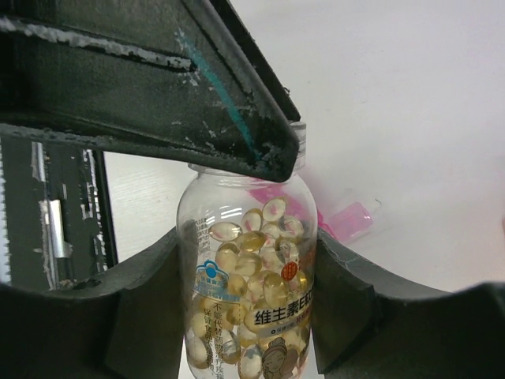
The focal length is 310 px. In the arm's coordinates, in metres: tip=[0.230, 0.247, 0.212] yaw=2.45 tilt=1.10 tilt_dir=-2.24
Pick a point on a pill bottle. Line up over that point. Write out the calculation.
Pill bottle: at (248, 229)
Going straight down, the gripper lands at: (248, 225)
Error right in the picture ≈ 0.003 m
Error up in the picture ≈ -0.007 m
Picture right, in the arm's axes = (cos(yaw), sin(yaw)) = (cos(2.45), sin(2.45)) = (-0.770, 0.638)
Picture up, in the arm's axes = (-sin(yaw), cos(yaw)) = (-0.638, -0.770)
Move = error right × picture right + error up × picture up = 0.003 × (-0.770, 0.638) + (-0.007) × (-0.638, -0.770) = (0.002, 0.007) m
New position = tip + move = (0.230, 0.247) + (0.002, 0.007) = (0.232, 0.254) m
Distance to move = √(0.002² + 0.007²) = 0.007 m
Lined up to begin with (within 0.02 m)? 0.007 < 0.02, so yes
